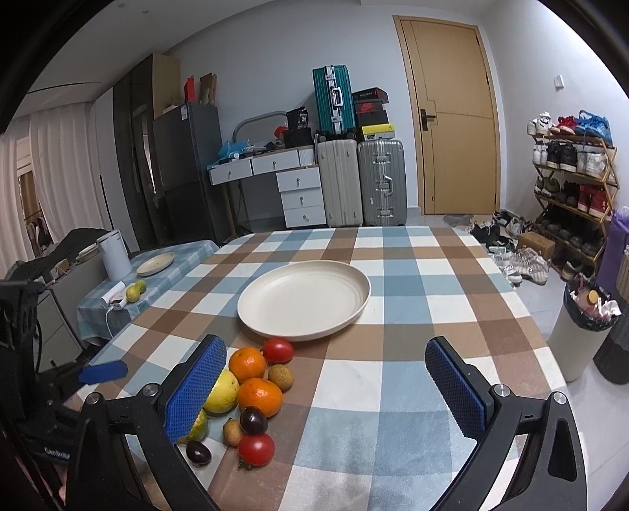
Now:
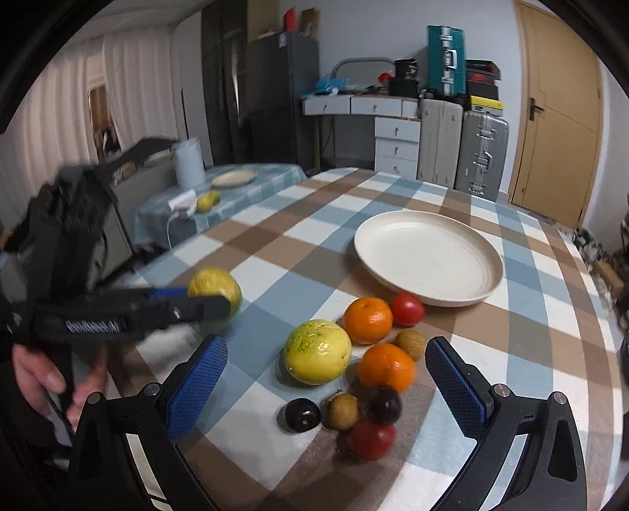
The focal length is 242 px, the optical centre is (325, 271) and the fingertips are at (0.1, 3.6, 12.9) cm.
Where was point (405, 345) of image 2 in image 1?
[273, 377]
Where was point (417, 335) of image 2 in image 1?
[281, 368]
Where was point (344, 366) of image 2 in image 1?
[233, 400]
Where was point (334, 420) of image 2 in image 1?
[229, 440]
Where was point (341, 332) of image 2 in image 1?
[228, 376]
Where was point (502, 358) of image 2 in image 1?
[377, 367]
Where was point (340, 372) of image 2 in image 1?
[233, 404]
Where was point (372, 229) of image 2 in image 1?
[253, 292]
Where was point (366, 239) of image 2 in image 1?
[247, 303]
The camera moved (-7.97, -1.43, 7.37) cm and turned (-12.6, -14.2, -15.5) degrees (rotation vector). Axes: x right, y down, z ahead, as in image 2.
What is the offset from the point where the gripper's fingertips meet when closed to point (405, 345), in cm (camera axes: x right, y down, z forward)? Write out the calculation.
Match in image 1: (273, 377)
Lens distortion: too large to triangulate
Depth by eye: about 18.3 cm
Right of the camera: about 6.5 cm
Down from the camera: about 6.0 cm
Offset = (right, down, depth) - fingertips = (6.5, 6.0, 18.3) - (0.1, 3.6, 12.9) = (6.4, 2.4, 5.4) cm
Is that point where the fingertips would close? no
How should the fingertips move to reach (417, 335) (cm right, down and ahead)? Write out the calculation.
Match in image 1: (281, 368)
Lens distortion: too large to triangulate
Depth by eye: about 18.7 cm
Right of the camera: about 7.7 cm
Down from the camera: about 5.4 cm
Offset = (right, down, depth) - fingertips = (7.7, 5.4, 18.7) - (0.1, 3.6, 12.9) = (7.6, 1.8, 5.8) cm
Is that point where the fingertips would close? no
